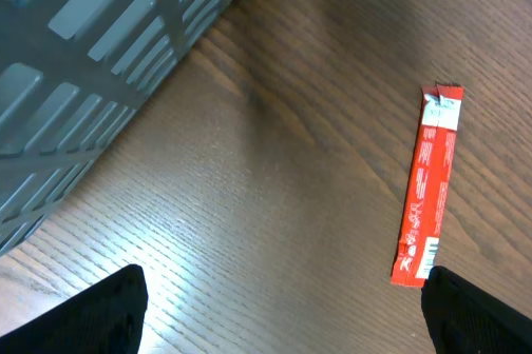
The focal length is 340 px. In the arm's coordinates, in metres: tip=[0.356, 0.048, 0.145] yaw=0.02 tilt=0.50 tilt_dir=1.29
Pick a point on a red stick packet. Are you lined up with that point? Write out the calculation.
Red stick packet: at (442, 96)
Where the gripper would land: (245, 214)
Error right in the picture ≈ 0.149 m
Error up in the picture ≈ 0.091 m
Picture right, in the arm's axes = (cos(yaw), sin(yaw)) = (cos(0.02), sin(0.02)) = (1.000, 0.020)
Picture up, in the arm's axes = (-sin(yaw), cos(yaw)) = (-0.020, 1.000)
Move = error right × picture right + error up × picture up = 0.149 × (1.000, 0.020) + 0.091 × (-0.020, 1.000) = (0.147, 0.094) m
Target = tip + move = (0.356, 0.048) + (0.147, 0.094) = (0.503, 0.142) m
Length of the move = √(0.147² + 0.094²) = 0.174 m
Lined up (within 0.02 m)? 0.174 ≥ 0.02, so no
